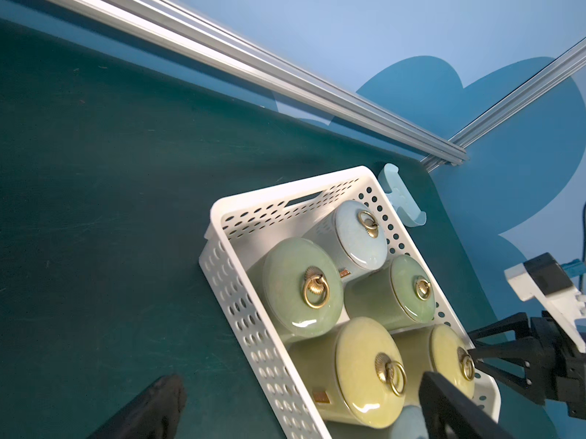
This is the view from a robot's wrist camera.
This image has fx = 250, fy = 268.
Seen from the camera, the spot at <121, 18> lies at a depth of 23.5 centimetres.
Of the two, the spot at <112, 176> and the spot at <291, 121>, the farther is the spot at <291, 121>.
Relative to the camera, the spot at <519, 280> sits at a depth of 24.7 centimetres.
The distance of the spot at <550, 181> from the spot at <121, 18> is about 79.6 centimetres.
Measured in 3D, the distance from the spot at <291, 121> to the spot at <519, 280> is 37.1 centimetres.
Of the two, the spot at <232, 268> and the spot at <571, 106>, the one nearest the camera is the spot at <232, 268>.
